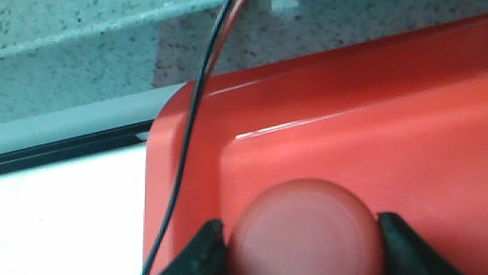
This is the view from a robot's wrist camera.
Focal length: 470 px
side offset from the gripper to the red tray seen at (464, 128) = right: 7.1 centimeters
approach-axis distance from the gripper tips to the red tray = 10.0 centimeters
